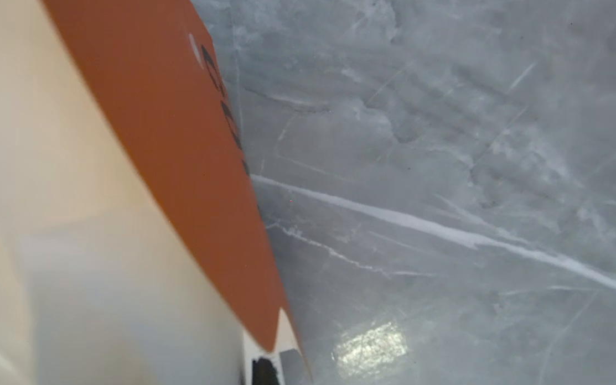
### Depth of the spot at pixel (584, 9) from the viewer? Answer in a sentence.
The camera's distance to the spot at pixel (584, 9) comes out to 173 millimeters.

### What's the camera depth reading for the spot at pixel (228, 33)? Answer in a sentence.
As far as I can tell, the spot at pixel (228, 33) is 155 millimeters from the camera.

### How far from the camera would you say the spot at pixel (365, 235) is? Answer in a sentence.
The scene depth at the spot at pixel (365, 235) is 159 millimeters.

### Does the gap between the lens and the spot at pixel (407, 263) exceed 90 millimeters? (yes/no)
yes

